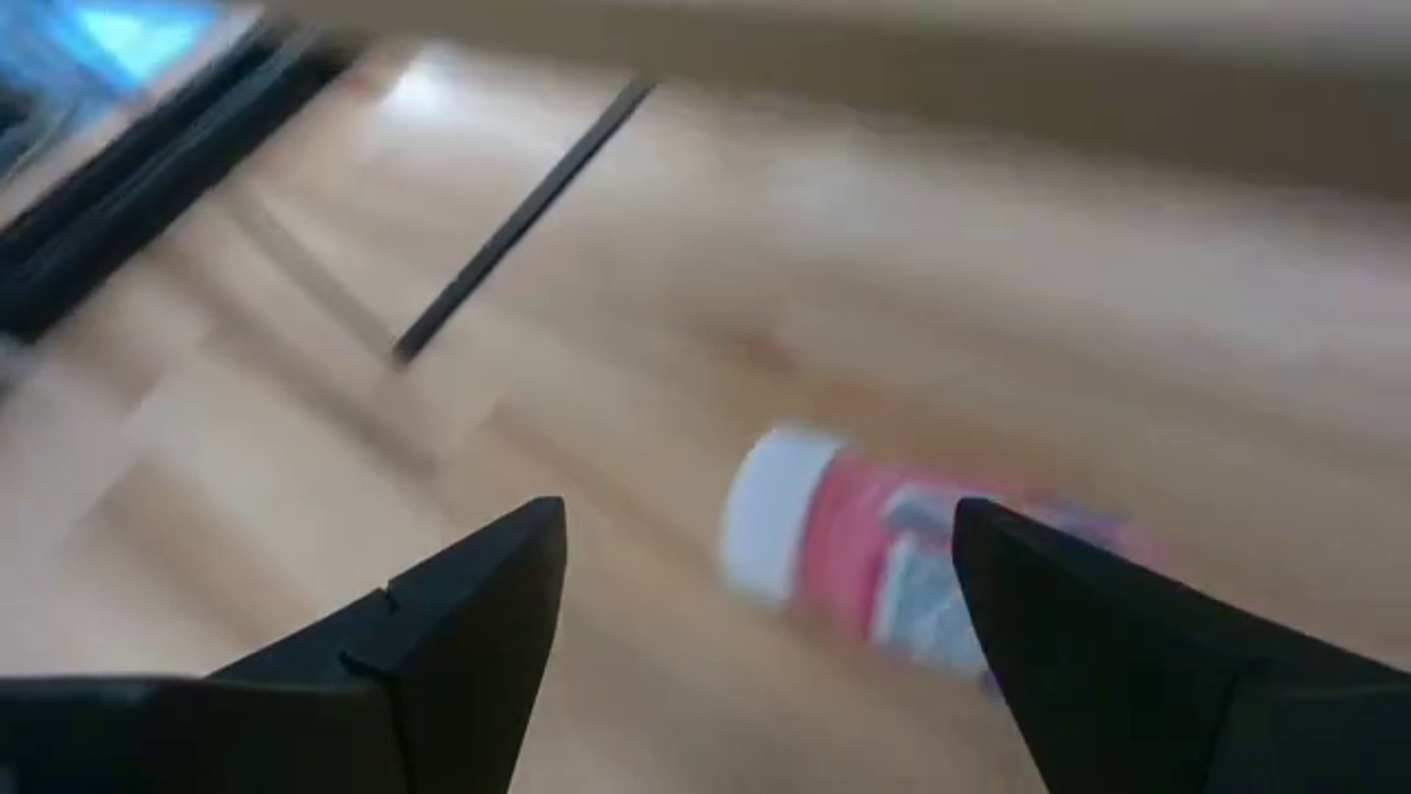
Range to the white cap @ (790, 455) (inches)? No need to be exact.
6 in
